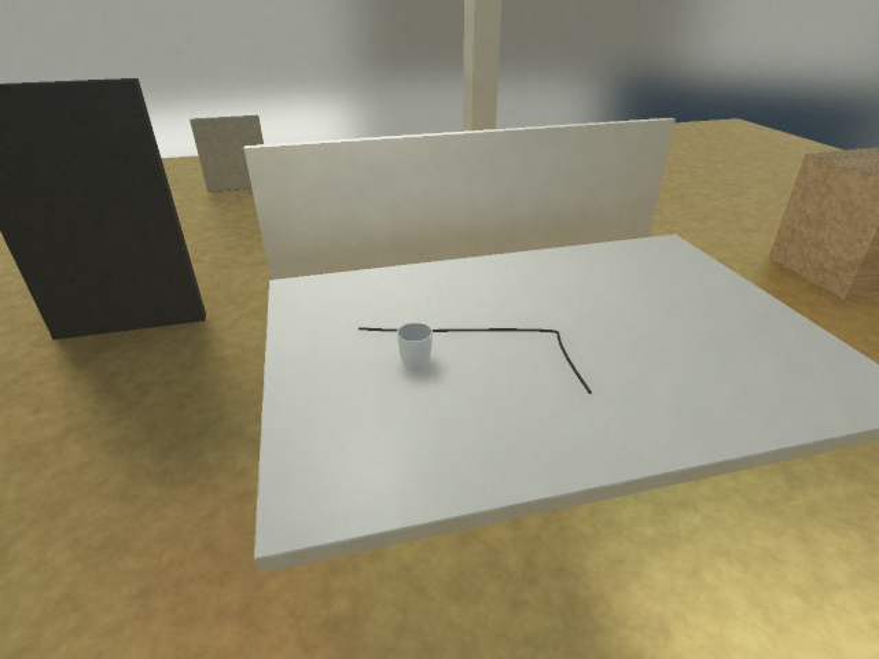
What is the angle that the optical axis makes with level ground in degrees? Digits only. 33
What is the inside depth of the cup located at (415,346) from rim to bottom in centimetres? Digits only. 5.5
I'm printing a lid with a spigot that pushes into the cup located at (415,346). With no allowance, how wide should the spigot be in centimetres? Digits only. 5.8
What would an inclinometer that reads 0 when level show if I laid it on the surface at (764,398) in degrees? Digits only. 0
